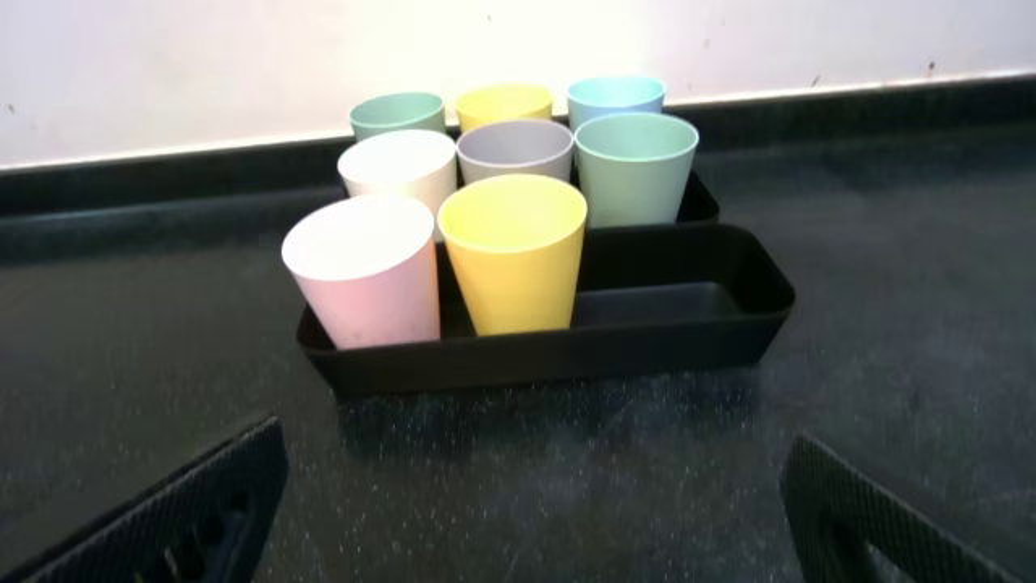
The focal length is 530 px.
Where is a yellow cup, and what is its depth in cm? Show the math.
Pixel: (512, 217)
Edge pixels: (509, 174), (522, 331)
Size in the image = √((522 - 509)² + (331 - 174)²) = 158 px
Real size ≈ 8.8 cm
Distance = focal length × real size / size in the image = 530 × 8.8 / 158 = 29.5 cm
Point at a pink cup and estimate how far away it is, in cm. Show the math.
Pixel: (358, 251)
Edge pixels: (353, 199), (368, 345)
Size in the image = √((368 - 353)² + (345 - 199)²) = 147 px
Real size ≈ 7.9 cm
Distance = focal length × real size / size in the image = 530 × 7.9 / 147 = 28.5 cm
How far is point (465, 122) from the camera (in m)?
0.396
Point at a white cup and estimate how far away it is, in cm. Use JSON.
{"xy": [400, 162], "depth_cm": 34.5}
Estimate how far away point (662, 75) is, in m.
0.446
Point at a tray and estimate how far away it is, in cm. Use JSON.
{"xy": [685, 297], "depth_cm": 32.8}
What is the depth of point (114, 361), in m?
0.332
